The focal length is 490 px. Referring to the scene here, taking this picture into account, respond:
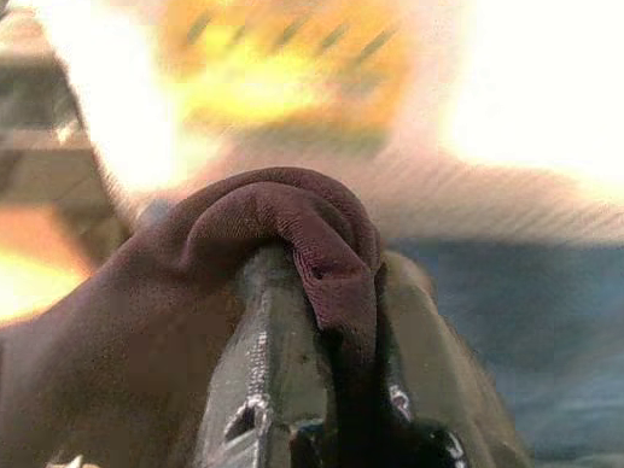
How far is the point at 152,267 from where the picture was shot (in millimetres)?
109

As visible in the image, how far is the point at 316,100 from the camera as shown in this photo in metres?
0.170

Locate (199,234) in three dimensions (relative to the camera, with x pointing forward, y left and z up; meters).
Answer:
(0.090, 0.021, 0.000)

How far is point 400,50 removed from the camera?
6.03 inches

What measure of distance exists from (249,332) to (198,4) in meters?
0.110

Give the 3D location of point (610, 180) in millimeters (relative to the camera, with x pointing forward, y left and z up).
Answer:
(215, -127, 23)

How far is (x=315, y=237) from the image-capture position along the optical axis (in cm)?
7.4

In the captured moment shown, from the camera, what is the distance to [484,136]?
0.190 metres

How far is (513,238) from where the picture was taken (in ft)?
0.835

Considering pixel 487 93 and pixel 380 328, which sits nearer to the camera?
pixel 380 328

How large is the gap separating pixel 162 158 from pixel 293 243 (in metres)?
0.144

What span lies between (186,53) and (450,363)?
0.130 m

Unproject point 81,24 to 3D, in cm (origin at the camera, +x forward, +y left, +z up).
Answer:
(14.7, 7.2, 6.5)

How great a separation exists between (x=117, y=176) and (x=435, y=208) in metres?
0.147

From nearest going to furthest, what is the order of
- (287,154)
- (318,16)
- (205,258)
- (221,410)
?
(221,410) < (205,258) < (318,16) < (287,154)

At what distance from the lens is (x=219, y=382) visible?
0.218 ft

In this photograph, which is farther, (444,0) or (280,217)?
(444,0)

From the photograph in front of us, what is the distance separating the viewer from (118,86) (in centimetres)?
16.8

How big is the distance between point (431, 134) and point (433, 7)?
5.4 centimetres

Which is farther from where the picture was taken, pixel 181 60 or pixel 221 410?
pixel 181 60

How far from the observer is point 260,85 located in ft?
0.537

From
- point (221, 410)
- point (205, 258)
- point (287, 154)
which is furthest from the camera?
point (287, 154)

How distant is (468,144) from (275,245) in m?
0.133
